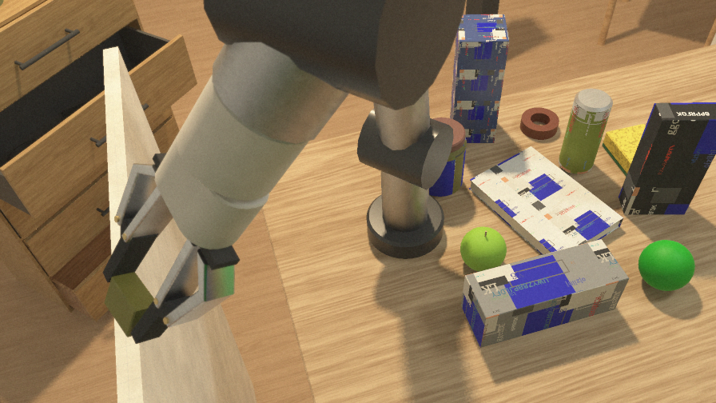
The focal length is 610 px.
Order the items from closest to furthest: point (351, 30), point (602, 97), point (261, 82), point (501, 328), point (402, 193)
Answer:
point (351, 30), point (261, 82), point (501, 328), point (402, 193), point (602, 97)

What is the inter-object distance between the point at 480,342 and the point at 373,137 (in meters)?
0.289

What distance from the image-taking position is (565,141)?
37.22 inches

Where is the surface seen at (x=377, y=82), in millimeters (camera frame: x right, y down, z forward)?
(8, -49, 254)

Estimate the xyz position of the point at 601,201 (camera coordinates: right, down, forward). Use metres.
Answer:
(0.358, -0.001, 0.904)

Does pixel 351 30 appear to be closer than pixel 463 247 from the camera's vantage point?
Yes

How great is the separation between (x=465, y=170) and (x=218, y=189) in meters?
0.706

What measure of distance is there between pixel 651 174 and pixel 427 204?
12.28 inches

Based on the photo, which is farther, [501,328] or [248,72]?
[501,328]

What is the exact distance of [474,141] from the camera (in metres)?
1.029

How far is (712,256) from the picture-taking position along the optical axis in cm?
85.3

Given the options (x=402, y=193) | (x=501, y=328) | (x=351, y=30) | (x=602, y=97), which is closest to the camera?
(x=351, y=30)

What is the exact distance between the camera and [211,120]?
0.312 metres

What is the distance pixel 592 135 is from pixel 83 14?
119.8cm

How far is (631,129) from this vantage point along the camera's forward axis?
99.0 centimetres

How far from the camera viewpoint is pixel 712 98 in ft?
3.530

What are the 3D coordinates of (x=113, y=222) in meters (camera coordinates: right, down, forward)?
(-0.248, 0.021, 0.623)

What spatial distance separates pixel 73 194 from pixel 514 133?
3.879 ft

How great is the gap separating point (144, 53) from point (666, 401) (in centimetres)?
150.4

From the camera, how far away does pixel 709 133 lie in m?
0.788

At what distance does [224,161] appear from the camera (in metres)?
0.319

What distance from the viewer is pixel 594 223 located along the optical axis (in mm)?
876
